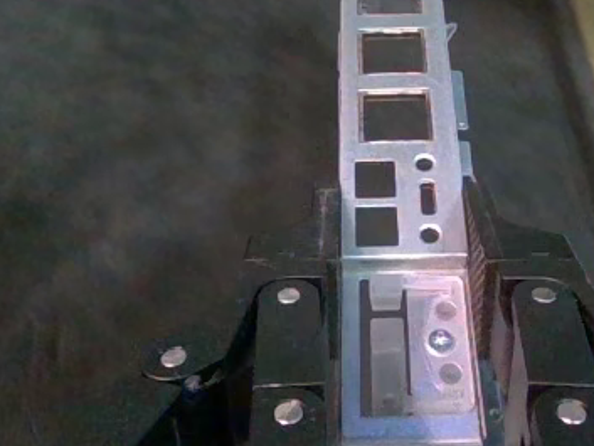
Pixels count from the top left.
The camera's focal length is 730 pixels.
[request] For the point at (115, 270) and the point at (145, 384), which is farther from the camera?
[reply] The point at (115, 270)
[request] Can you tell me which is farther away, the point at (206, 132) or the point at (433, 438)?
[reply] The point at (206, 132)
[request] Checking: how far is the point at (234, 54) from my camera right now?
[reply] 24.6 cm
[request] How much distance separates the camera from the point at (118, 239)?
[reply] 19.8 cm
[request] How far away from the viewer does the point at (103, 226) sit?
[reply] 19.7 cm
